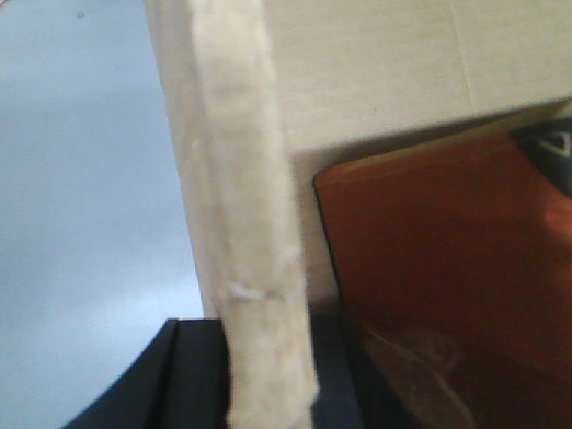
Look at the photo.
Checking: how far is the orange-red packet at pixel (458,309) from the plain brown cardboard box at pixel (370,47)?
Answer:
13.4 cm
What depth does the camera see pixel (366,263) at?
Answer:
24.7 cm
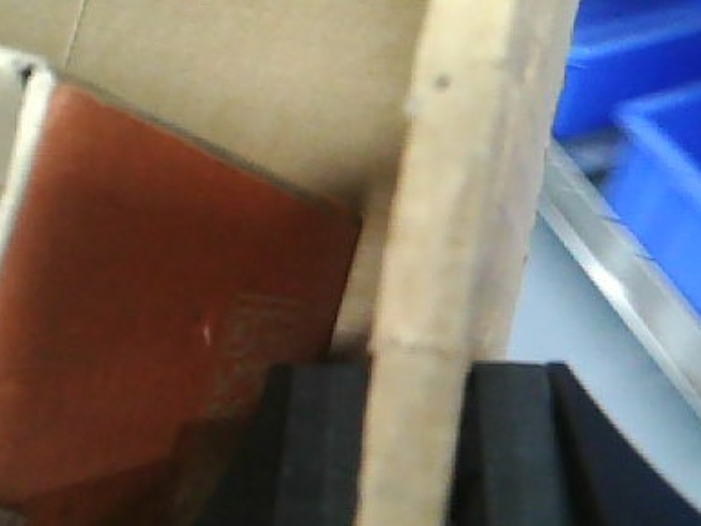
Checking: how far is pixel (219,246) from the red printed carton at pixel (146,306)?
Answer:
1.9 cm
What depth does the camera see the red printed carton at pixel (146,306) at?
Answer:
13.4 cm
